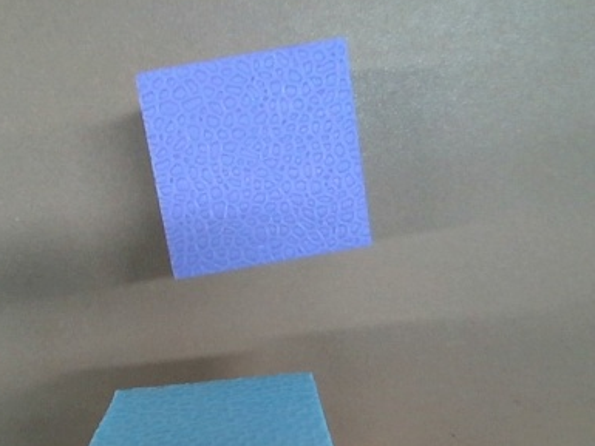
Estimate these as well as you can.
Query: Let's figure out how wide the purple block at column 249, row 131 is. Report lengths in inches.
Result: 2.3 inches
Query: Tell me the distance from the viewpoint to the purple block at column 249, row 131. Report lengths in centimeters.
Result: 16.7 centimeters
